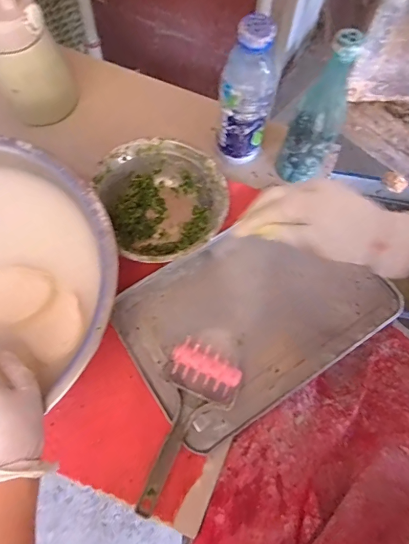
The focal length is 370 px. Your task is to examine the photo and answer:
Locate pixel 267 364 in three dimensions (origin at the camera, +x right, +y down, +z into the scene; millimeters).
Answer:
(83, 121, 486)

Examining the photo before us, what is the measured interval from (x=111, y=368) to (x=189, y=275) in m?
0.163

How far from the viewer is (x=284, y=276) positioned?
0.526m

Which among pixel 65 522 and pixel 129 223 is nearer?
pixel 129 223

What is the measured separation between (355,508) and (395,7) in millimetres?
522

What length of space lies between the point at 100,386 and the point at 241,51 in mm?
448

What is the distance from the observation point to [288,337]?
49.9 cm

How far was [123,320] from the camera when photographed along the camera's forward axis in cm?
50.6

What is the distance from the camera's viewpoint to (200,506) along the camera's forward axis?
1.445 ft

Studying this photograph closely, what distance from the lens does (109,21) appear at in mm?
1207

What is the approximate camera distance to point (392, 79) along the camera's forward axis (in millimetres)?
489

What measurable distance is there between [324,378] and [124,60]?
1256mm

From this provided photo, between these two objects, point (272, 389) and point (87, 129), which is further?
point (87, 129)

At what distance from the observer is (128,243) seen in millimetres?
537

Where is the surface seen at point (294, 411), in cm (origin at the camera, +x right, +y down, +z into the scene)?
(11.5, 17.9, 47.7)

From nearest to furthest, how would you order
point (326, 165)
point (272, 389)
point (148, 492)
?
point (148, 492) → point (272, 389) → point (326, 165)

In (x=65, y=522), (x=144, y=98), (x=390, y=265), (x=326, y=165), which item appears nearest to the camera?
(x=390, y=265)

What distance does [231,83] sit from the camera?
46.3 centimetres

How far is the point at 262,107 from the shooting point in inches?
19.26

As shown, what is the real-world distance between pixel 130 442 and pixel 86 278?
213 millimetres

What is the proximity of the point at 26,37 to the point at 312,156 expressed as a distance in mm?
419

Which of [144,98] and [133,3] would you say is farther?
[133,3]

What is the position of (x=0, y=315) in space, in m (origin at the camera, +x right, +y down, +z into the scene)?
(-0.238, 0.051, 0.429)
